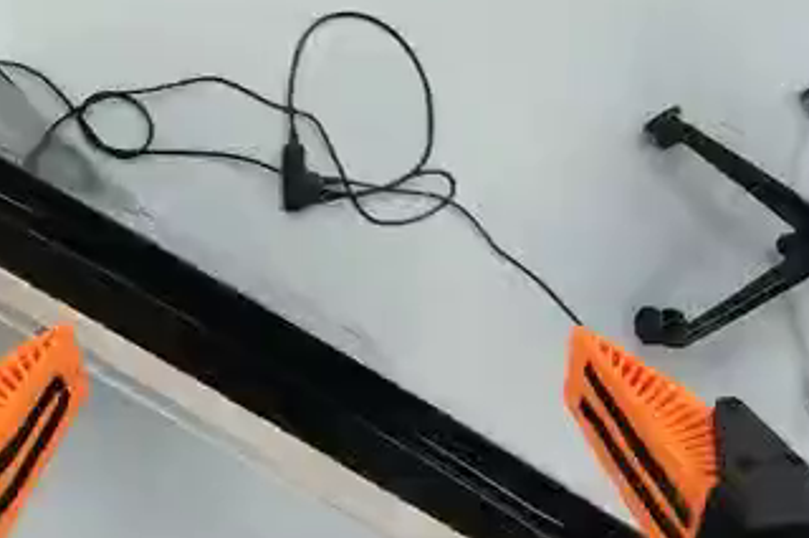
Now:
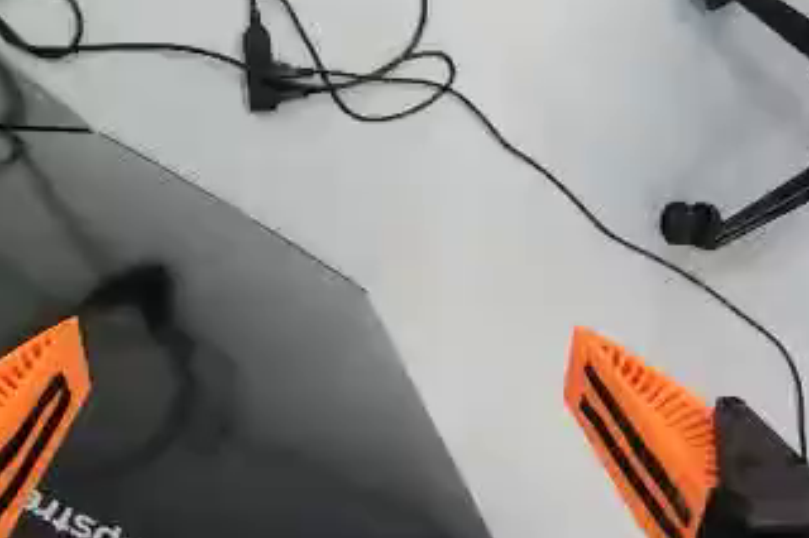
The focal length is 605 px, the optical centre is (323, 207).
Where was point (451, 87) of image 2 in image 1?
[452, 199]
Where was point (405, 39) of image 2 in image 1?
[415, 159]
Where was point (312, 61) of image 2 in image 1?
[337, 173]
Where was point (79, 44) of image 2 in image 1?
[148, 148]
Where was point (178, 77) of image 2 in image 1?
[225, 178]
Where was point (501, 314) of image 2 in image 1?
[497, 402]
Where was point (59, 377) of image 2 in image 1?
on the gripper
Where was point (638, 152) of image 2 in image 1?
[611, 263]
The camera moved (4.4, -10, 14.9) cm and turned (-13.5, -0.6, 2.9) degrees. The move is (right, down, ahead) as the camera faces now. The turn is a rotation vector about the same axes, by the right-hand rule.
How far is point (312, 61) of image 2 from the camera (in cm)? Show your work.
In image 1: (337, 173)
Lens distortion: small
Without the rotation = (337, 173) rotated by (13.5, 0.6, -2.9) degrees = (339, 24)
Shift in y = 24 - 61 = -37 px
Pixels from centre = 24 - 207 = -183 px
Depth = (focal length * move down - pixels from centre * move ahead) / shift = (605 * (-10) - (-183) * 14.9) / (-37) = (-6050 - (-2726.7)) / (-37) = -3323.3 / (-37) = 89.8 cm
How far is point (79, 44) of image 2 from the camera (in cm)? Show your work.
In image 1: (148, 148)
Lens distortion: small
Without the rotation = (148, 148) rotated by (13.5, 0.6, -2.9) degrees = (140, 8)
Shift in x = 140 - 79 = 61 px
Pixels from centre = 140 - 323 = -183 px
Depth = (focal length * move right - pixels from centre * move ahead) / shift = (605 * 4.4 - (-183) * 14.9) / 61 = (2662 - (-2726.7)) / 61 = 5388.7 / 61 = 88.3 cm
